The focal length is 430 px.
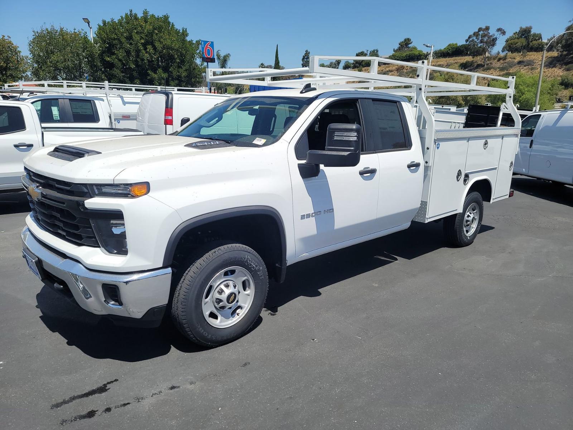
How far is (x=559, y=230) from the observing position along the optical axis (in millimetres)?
7457

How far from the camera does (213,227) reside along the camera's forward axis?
3383 millimetres

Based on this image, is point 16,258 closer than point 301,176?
No

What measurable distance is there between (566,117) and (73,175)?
34.2 ft

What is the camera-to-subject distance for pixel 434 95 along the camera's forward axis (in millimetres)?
7047

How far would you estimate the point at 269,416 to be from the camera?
8.91ft

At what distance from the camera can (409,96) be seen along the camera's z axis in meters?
7.27

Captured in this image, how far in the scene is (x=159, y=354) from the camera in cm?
338

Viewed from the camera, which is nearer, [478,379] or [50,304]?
[478,379]

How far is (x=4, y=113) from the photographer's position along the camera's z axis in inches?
288

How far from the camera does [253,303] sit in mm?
3568

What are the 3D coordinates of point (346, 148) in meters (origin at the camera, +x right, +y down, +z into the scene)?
(0.48, -0.54, 3.44)

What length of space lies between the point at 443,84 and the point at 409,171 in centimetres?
167

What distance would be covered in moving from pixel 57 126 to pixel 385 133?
25.2 ft

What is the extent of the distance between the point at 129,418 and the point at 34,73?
3886 cm

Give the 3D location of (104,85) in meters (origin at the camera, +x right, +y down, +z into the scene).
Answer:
(-6.58, -4.67, 15.45)

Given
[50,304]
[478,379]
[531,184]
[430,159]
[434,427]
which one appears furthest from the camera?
[531,184]

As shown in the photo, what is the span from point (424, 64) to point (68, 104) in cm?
818

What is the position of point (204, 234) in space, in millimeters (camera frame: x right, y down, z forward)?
(-661, 160, 3432)

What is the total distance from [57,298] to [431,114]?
455cm

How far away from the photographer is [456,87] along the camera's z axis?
217 inches

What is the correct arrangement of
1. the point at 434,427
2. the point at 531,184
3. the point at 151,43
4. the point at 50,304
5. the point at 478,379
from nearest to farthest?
the point at 434,427, the point at 478,379, the point at 50,304, the point at 531,184, the point at 151,43

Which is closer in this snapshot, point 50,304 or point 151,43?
point 50,304
